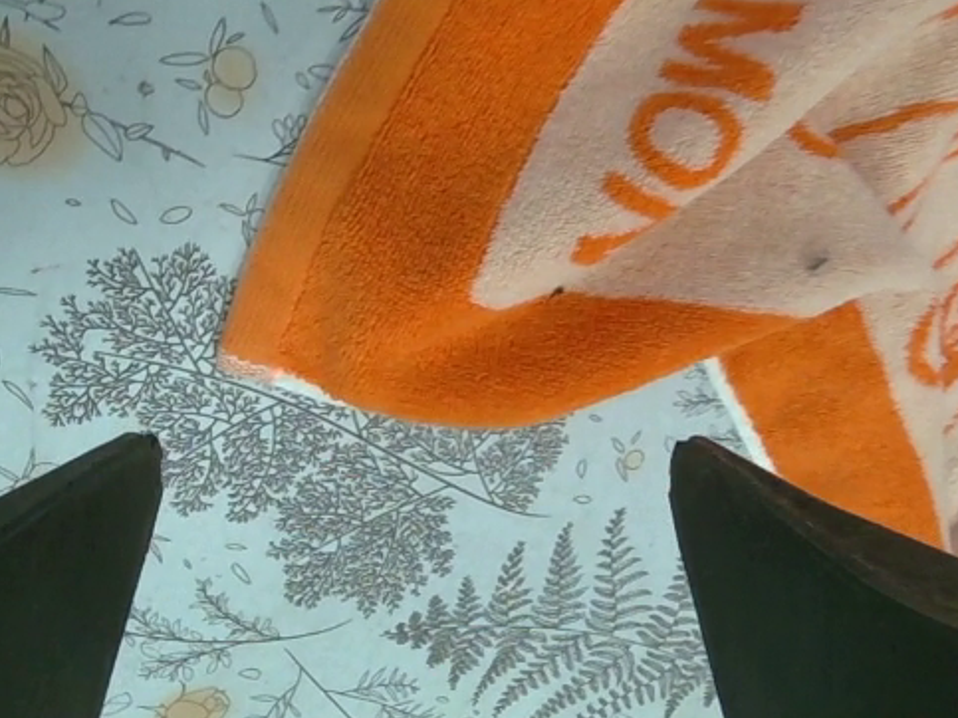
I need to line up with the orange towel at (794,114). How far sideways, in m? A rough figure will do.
0.09 metres right or so.
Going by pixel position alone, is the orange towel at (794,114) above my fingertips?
Yes.
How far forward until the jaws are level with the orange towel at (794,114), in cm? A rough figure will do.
I'd say 10 centimetres.
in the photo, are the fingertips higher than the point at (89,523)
Yes.
